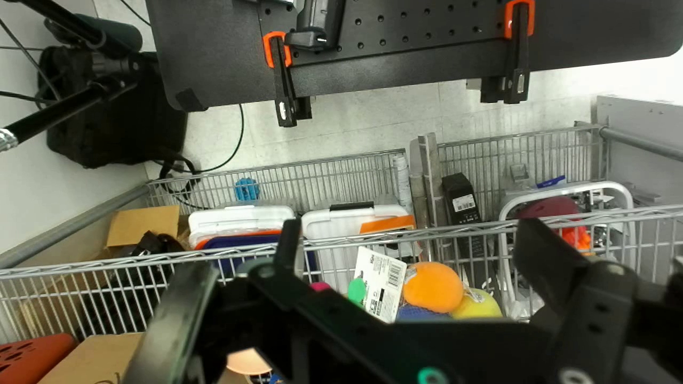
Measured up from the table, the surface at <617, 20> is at 0.0 cm.
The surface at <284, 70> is 1.9 cm above the table.
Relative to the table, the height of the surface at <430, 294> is 2.9 cm.
